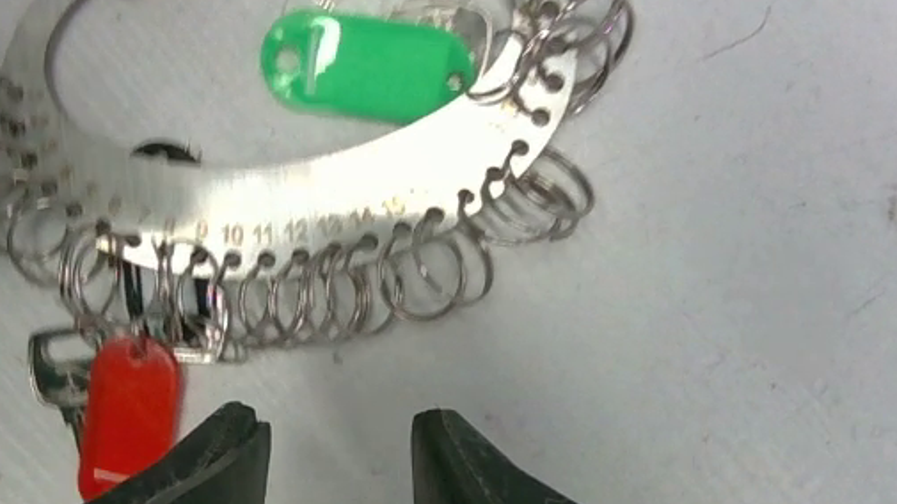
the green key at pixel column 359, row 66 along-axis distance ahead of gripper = 8 cm
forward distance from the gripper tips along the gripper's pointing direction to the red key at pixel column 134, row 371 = 3 cm
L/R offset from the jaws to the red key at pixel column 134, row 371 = left: 5 cm
